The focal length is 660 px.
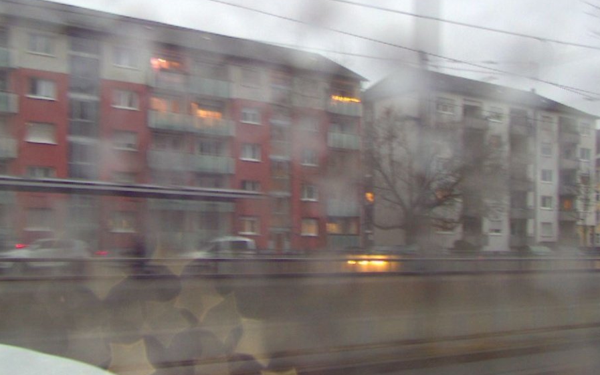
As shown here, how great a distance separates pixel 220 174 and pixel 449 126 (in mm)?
20404

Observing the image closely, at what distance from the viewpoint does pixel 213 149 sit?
4846 centimetres

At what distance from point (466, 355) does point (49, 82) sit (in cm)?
3782

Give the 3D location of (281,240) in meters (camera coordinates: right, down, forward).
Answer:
(-1.58, 3.90, 50.85)

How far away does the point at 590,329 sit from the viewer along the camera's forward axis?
906 cm

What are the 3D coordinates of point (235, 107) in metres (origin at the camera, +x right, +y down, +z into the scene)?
(-4.86, -5.60, 48.38)

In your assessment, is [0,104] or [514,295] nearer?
[514,295]

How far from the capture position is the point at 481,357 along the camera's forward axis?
23.9 ft

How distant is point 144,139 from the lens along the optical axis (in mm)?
43484

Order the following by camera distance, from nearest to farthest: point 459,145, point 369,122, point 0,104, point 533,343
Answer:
point 533,343, point 0,104, point 459,145, point 369,122

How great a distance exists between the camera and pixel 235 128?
48.4 m

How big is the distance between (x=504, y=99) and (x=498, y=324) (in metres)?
64.6

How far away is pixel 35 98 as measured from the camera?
38889mm

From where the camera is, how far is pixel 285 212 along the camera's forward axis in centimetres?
5160

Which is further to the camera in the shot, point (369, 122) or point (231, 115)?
point (369, 122)

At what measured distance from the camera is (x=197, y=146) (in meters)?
47.8

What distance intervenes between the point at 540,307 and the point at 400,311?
2.25m

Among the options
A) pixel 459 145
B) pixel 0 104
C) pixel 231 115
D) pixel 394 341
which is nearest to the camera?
pixel 394 341

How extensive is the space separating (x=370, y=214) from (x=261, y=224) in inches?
756

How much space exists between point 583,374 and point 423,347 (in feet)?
5.96

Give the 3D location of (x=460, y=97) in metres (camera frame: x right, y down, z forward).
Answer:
(14.70, -8.05, 65.71)

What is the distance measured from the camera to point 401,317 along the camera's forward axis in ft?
23.4
